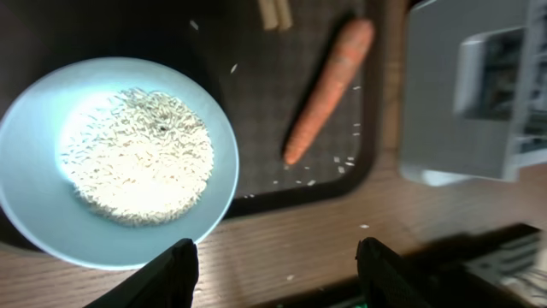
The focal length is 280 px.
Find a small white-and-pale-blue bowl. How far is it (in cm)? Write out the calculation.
Pixel: (77, 235)
Edges: (119, 57), (119, 269)
Span in pixels = 269 - 57 = 212 px
True span: about 11.7 cm
Distance from the camera = focal length * true span / span in pixels = 280 * 11.7 / 212 = 15.5 cm
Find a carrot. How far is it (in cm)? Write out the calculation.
Pixel: (355, 37)
Edges: (293, 163), (364, 19)
Span in pixels = sqrt((364 - 293)^2 + (163 - 19)^2) = 161 px
True span: about 12.5 cm
Distance from the camera = focal length * true span / span in pixels = 280 * 12.5 / 161 = 21.7 cm
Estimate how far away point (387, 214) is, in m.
0.304
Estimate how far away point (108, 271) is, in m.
0.206
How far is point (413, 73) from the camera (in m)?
0.262
